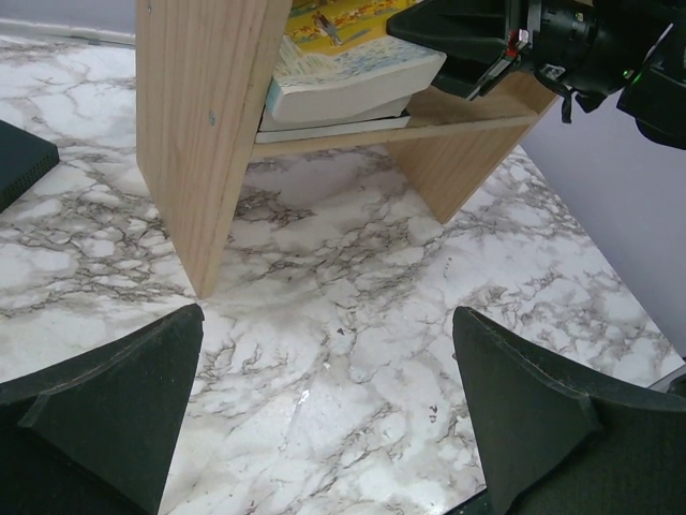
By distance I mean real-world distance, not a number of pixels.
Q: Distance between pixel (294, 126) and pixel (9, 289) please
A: about 12.0 inches
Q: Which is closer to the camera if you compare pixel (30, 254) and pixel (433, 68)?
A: pixel (433, 68)
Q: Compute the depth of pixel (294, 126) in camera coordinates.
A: about 11.4 inches
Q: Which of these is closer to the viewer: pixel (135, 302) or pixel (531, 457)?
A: pixel (531, 457)
